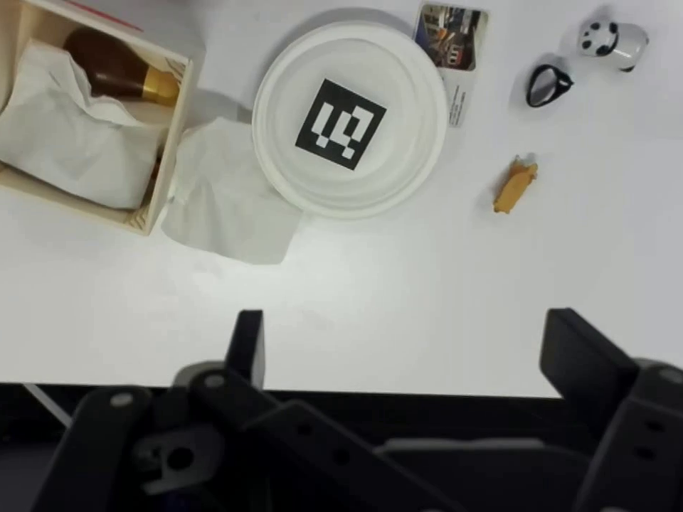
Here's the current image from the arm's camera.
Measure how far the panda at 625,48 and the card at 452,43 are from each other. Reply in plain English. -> The distance is about 129mm.
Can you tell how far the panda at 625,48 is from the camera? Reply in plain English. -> Somewhere near 410mm.
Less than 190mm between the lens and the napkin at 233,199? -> no
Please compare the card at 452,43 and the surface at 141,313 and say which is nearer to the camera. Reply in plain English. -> The card at 452,43 is closer to the camera.
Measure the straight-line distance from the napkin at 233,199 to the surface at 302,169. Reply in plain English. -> Looks like 63mm.
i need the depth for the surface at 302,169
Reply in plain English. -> It's roughly 433mm from the lens.
